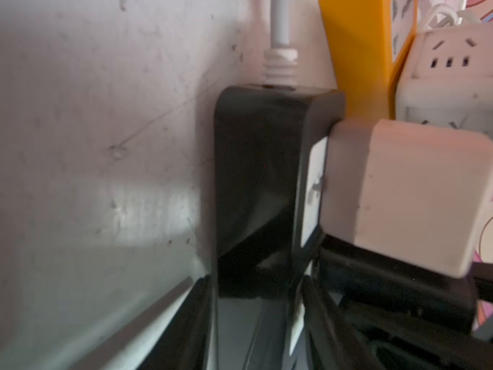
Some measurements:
Camera-to-white charger at (478,77) range?
A: 4.4in
B: 1.0in
C: 9.2in
D: 2.1in
=> A
Relative to my gripper, is the white charger at (478,77) on the left or the right?
A: left
B: right
=> B
